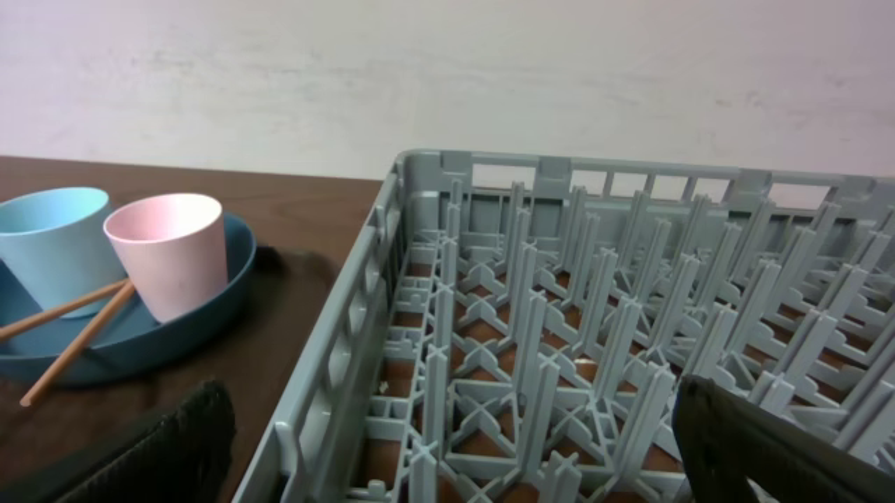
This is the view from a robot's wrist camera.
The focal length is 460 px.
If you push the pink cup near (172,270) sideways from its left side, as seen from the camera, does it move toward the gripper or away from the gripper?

Toward the gripper

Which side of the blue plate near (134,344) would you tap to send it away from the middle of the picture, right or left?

Right

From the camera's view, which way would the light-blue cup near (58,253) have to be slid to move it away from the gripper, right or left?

Left

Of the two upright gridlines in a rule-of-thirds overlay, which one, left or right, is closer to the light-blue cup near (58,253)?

Left

